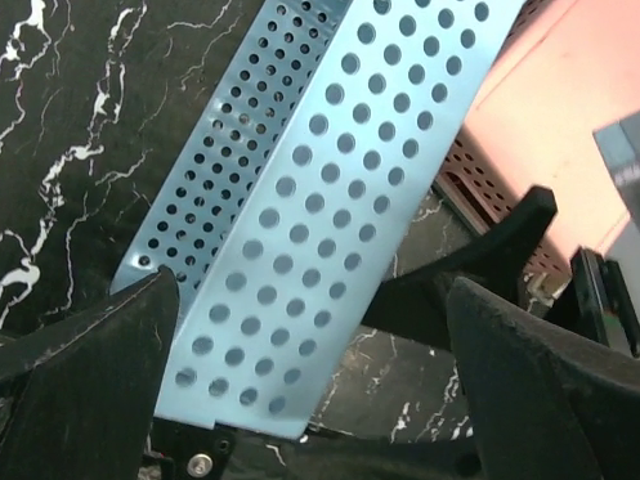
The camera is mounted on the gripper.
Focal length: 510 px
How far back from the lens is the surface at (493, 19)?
231 mm.
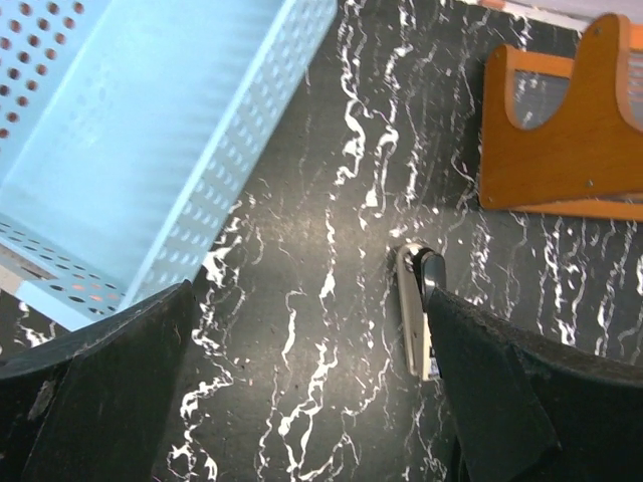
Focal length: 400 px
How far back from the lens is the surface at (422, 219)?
459 mm.
